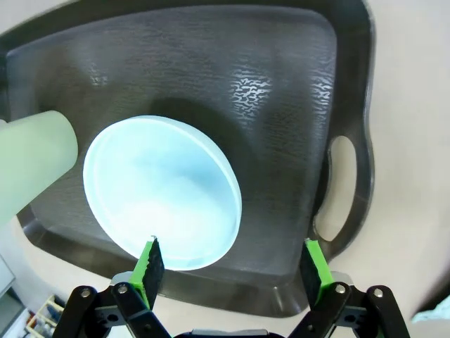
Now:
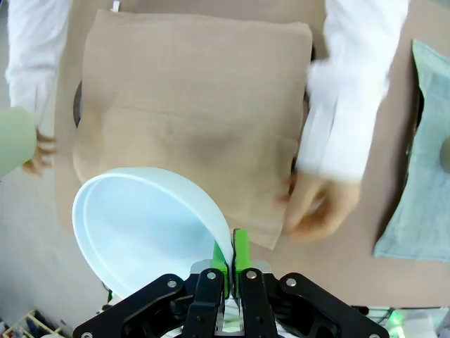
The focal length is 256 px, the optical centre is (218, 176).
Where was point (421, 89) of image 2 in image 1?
out of view
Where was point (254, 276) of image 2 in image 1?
on the gripper
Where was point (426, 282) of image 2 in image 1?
out of view
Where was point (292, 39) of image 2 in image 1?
out of view
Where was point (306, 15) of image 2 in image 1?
out of view
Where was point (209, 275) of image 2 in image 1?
on the gripper
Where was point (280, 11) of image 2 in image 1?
out of view
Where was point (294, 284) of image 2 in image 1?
on the gripper
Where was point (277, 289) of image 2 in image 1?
on the gripper
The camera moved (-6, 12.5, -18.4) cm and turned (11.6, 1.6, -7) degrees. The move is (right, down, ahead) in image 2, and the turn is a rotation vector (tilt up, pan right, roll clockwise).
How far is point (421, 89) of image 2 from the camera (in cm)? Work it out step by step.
Same point in image 1: out of view, so can't triangulate
Estimated depth ≈ 28.5 cm
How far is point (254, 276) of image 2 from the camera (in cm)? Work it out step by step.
Same point in image 1: it moves with the camera, so can't triangulate
Estimated depth ≈ 10.4 cm
